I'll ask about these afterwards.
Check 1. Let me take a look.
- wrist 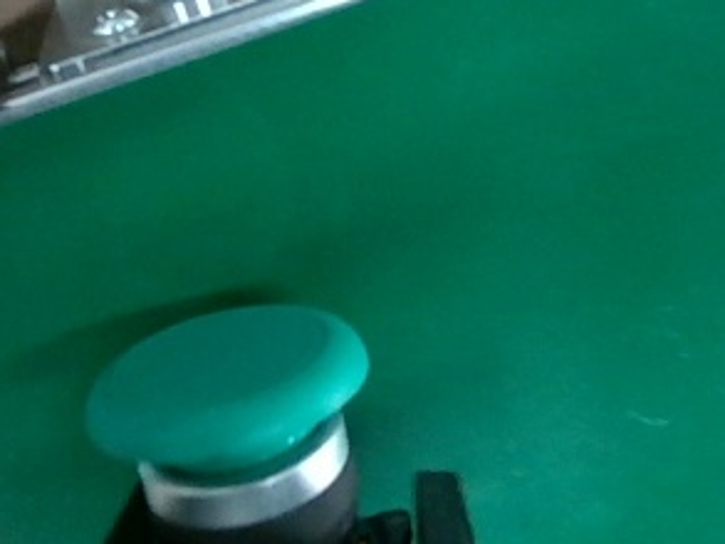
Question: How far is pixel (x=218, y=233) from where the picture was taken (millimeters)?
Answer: 152mm

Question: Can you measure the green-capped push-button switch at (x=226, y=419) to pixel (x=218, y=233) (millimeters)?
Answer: 33mm

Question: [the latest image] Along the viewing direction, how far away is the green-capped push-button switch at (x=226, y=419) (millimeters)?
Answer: 132mm

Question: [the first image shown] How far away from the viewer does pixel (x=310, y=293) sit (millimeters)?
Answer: 161mm

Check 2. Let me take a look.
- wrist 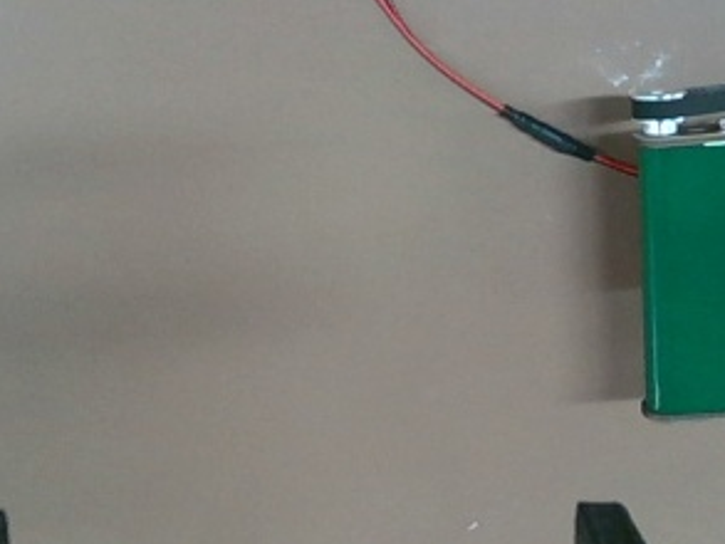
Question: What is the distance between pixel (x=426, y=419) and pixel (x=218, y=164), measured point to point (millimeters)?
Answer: 204mm

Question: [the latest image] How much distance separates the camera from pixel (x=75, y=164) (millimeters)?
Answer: 561mm

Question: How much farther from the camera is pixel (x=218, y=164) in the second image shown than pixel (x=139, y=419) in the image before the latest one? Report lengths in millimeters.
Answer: 427mm

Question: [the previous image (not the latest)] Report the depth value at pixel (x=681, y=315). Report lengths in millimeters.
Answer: 182mm

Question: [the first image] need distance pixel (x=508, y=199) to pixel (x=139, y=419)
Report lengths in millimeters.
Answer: 70mm

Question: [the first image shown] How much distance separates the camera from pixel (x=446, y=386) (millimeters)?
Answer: 177mm

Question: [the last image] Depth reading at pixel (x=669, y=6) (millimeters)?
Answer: 531mm

